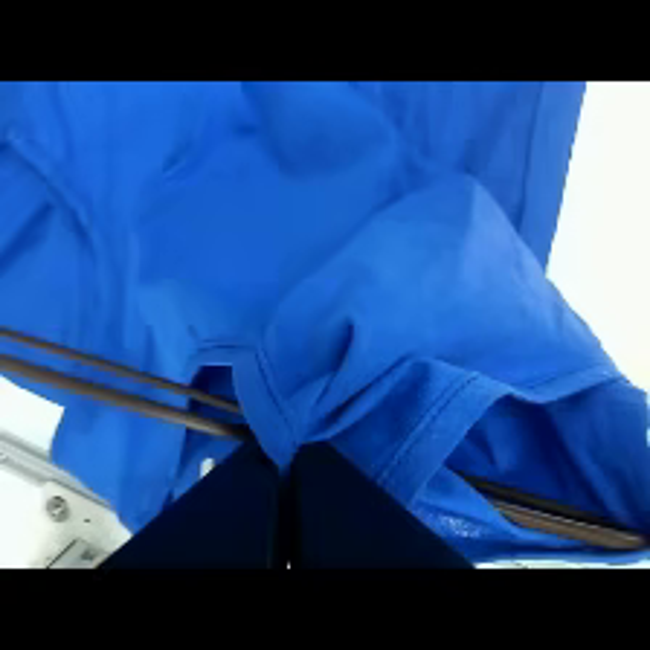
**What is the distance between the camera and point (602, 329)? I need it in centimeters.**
36.6 centimeters.

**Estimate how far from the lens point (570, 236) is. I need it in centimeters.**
35.9 centimeters.

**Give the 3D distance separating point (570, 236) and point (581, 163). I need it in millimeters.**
37 millimeters.

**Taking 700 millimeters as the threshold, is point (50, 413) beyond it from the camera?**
Nope.

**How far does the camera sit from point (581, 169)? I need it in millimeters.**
347 millimeters.

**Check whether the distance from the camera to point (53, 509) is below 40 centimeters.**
Nope.

